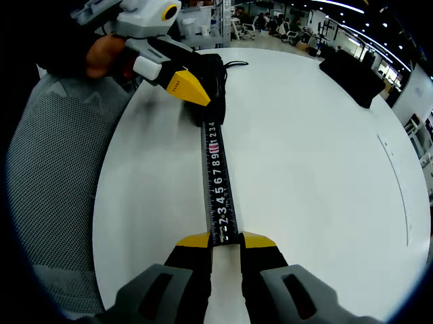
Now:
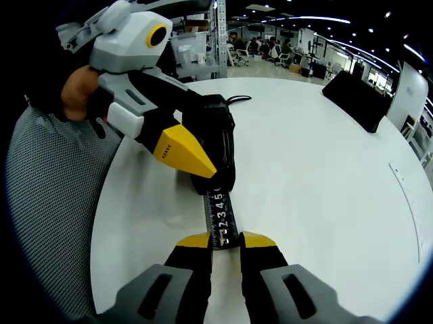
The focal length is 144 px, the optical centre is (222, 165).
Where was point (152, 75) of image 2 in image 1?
[164, 41]
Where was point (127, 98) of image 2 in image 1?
[149, 53]
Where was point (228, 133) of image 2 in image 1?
[221, 78]
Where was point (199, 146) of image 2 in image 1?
[199, 83]
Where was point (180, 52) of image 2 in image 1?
[185, 24]
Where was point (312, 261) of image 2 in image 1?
[292, 190]
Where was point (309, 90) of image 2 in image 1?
[307, 64]
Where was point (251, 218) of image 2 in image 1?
[238, 146]
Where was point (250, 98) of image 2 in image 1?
[247, 63]
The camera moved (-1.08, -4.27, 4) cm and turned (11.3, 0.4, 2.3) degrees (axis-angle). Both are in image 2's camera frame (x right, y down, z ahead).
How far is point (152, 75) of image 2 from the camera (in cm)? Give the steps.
Same point in image 1: (164, 41)
Lens distortion: too large to triangulate
Depth by eye ≈ 12.7 cm
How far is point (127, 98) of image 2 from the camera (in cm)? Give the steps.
Same point in image 1: (149, 53)
Lens distortion: too large to triangulate
Depth by eye ≈ 8.7 cm
